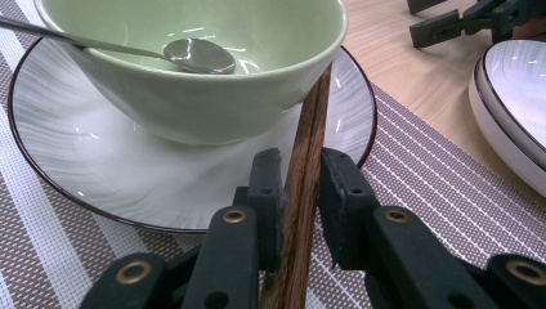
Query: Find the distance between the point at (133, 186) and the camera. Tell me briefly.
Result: Roughly 12.8 cm from the viewpoint.
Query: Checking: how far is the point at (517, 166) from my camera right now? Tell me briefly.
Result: 16.9 cm from the camera.
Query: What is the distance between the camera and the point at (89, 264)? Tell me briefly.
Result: Close to 11.5 cm.
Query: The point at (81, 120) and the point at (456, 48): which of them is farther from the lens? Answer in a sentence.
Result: My answer is the point at (456, 48).
